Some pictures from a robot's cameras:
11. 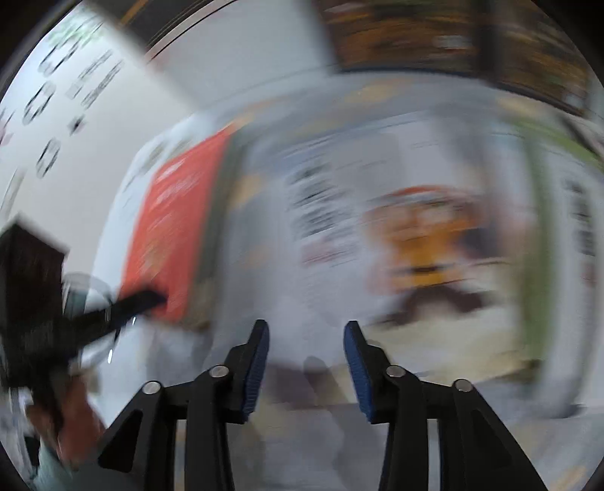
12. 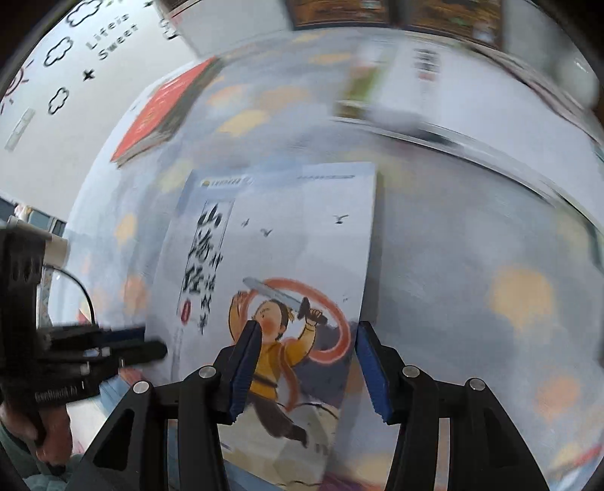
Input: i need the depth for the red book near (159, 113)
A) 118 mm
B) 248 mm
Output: B
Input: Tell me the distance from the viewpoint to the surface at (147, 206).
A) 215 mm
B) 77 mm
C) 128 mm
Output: A
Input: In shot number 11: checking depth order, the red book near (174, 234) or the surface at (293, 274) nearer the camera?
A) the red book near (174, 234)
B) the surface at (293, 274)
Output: B
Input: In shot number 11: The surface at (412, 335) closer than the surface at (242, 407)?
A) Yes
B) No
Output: B
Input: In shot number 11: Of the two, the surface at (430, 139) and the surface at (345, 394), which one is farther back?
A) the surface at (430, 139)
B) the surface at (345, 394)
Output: A
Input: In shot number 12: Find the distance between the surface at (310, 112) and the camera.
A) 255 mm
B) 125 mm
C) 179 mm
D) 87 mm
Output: C
